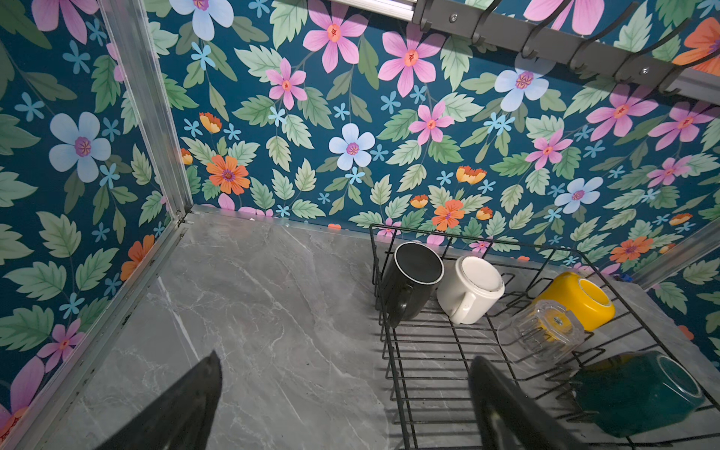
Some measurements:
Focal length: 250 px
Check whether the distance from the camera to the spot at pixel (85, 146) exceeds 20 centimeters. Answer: yes
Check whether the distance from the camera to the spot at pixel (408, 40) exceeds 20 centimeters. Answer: yes
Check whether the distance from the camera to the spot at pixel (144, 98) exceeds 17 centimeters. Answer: yes
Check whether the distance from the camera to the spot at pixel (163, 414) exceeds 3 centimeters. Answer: yes
